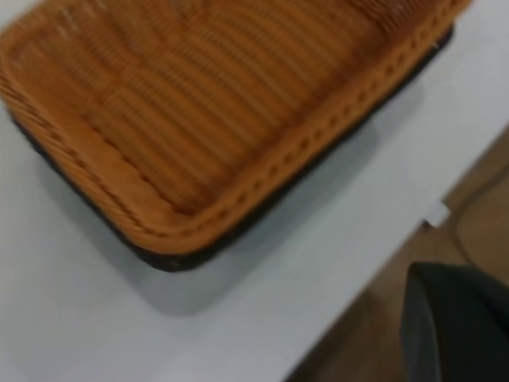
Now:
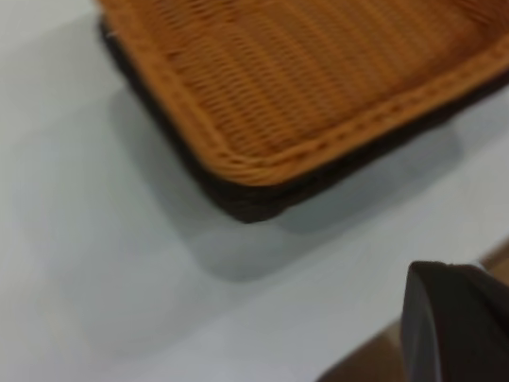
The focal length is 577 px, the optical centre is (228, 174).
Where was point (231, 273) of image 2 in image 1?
[183, 310]
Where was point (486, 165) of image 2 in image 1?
[402, 148]
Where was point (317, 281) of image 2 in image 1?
[265, 298]
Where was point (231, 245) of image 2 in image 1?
[178, 282]
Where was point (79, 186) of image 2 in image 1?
[18, 258]
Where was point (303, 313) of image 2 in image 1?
[257, 332]
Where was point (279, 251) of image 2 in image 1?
[224, 278]
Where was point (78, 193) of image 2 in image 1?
[19, 265]
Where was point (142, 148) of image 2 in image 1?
[72, 205]
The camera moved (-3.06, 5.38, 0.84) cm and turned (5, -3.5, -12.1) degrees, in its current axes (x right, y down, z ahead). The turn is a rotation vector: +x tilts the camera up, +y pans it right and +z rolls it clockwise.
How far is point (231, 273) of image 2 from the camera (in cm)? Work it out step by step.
In image 1: (183, 310)
Lens distortion: small
Without the rotation = (183, 310) rotated by (-5, 3.5, 12.1) degrees = (184, 354)
Disparity in y = 354 - 273 = 81 px
Pixels from centre = 354 - 174 = 180 px
Depth = (focal length * move down - pixels from centre * move ahead) / disparity = (577 * 5.38 - 180 * 0.84) / 81 = (3104.26 - 151.2) / 81 = 2953.06 / 81 = 36.5 cm
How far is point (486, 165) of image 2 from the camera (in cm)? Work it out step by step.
In image 1: (402, 148)
Lens distortion: small
Without the rotation = (402, 148) rotated by (-5, 3.5, 12.1) degrees = (438, 240)
Disparity in y = 240 - 165 = 75 px
Pixels from centre = 240 - 174 = 66 px
Depth = (focal length * move down - pixels from centre * move ahead) / disparity = (577 * 5.38 - 66 * 0.84) / 75 = (3104.26 - 55.44) / 75 = 3048.82 / 75 = 40.7 cm
